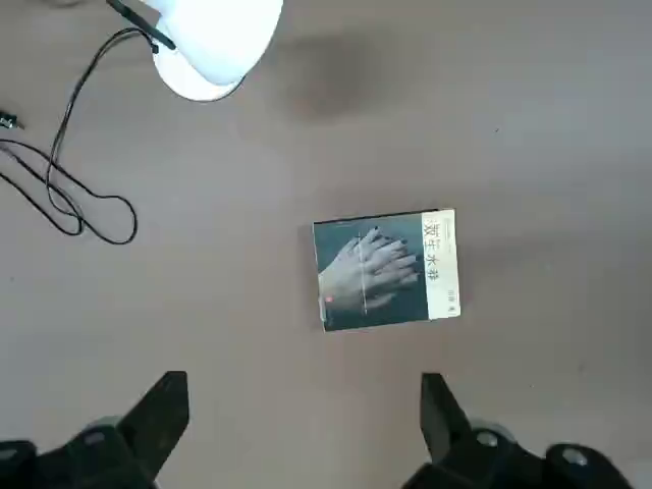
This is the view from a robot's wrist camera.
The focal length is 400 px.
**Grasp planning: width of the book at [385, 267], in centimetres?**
The width across the book at [385, 267] works out to 20.8 cm.

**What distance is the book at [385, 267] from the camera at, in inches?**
Relative to the camera, the book at [385, 267] sits at a depth of 23.2 in.

